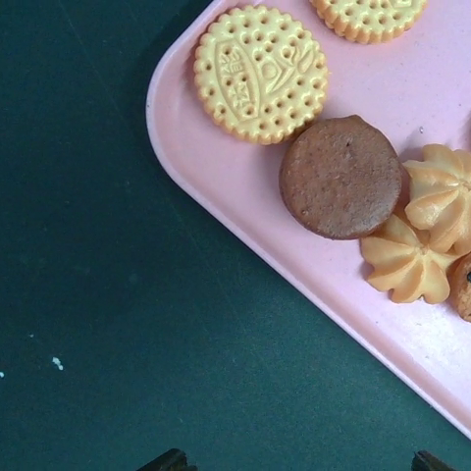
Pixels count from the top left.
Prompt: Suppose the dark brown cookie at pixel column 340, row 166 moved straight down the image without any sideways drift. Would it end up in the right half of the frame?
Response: yes

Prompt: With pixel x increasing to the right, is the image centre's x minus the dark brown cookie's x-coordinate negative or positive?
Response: negative

